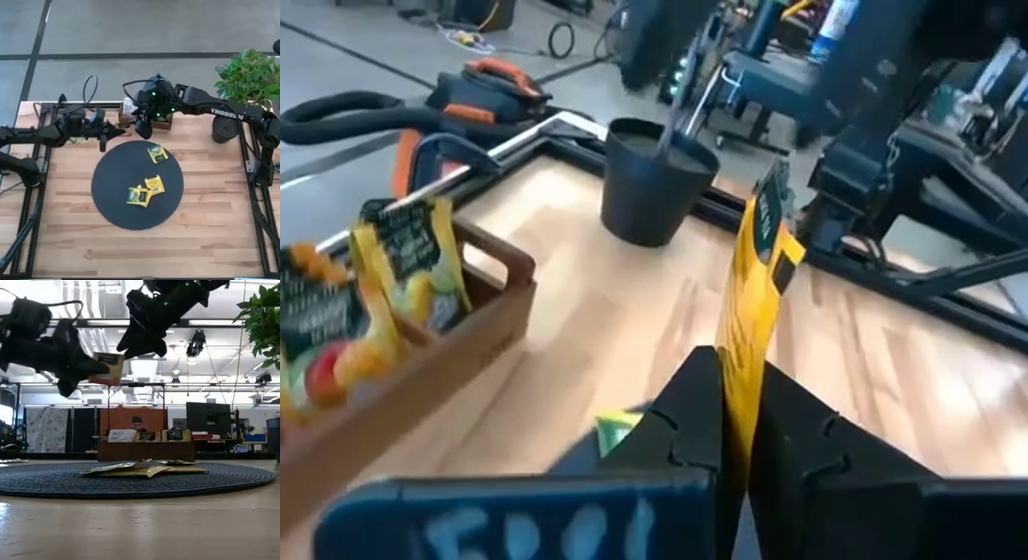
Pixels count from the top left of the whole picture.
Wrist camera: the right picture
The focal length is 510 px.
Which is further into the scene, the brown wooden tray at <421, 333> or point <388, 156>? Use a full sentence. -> Out of the brown wooden tray at <421, 333> and point <388, 156>, the one further from the camera is point <388, 156>.
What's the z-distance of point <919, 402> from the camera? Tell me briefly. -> Point <919, 402> appears at a camera distance of 455 mm.
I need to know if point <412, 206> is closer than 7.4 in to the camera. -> no
